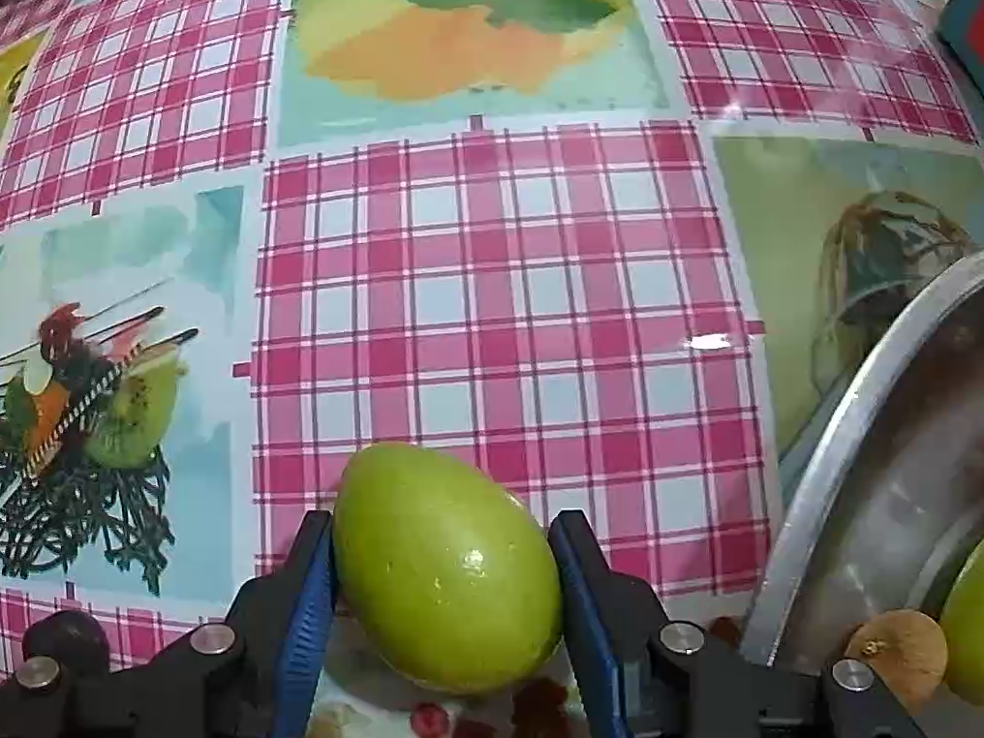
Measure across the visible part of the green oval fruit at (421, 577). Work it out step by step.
Actual span ~ 3.5 cm
Edges: (358, 618), (526, 510)
Span in the image = sqrt((526 - 358)**2 + (618 - 510)**2) = 200 px
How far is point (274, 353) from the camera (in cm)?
14.7
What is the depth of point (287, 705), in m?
0.070
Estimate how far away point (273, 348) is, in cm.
14.7
